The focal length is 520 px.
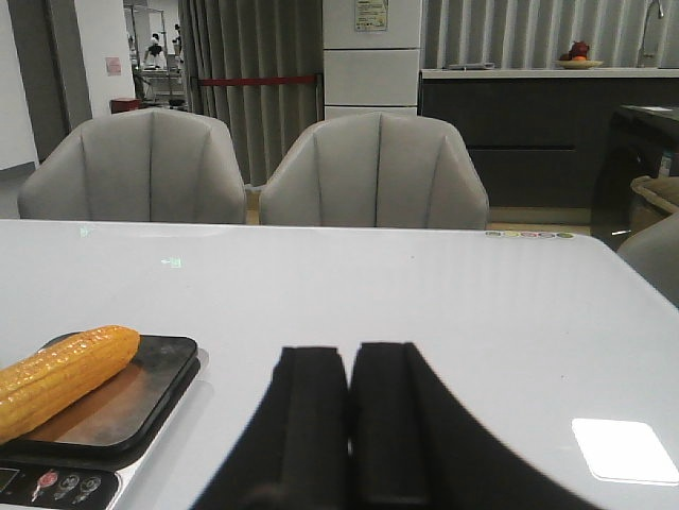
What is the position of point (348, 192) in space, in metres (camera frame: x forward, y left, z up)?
(1.171, -0.027, 0.111)

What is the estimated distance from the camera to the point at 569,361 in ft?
1.633

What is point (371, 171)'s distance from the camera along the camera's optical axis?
1176mm

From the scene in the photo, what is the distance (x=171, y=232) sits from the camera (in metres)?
0.880

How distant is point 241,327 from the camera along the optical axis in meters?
0.564

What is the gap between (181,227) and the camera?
90.4 centimetres

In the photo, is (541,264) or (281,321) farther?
(541,264)

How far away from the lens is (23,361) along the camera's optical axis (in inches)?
14.50

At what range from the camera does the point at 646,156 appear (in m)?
1.727

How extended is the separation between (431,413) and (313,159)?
1.094 m

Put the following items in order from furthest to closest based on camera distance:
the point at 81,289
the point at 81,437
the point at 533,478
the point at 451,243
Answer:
the point at 451,243 → the point at 81,289 → the point at 81,437 → the point at 533,478

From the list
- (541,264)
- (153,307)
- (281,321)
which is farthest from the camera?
(541,264)

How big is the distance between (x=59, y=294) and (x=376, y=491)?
0.675 metres

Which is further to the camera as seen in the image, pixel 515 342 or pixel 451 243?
pixel 451 243

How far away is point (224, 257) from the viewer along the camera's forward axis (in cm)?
76.5

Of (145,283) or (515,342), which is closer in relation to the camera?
(515,342)

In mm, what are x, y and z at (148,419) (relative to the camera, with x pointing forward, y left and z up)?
(369, 132, -124)

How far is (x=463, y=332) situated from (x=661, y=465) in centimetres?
21.5

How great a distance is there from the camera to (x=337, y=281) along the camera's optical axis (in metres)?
0.682

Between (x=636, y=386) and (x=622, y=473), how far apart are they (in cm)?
11.9

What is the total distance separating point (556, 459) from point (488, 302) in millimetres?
254

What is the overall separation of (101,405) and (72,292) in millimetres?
323

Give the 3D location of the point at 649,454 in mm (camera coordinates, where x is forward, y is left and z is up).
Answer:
(382, -227, -153)
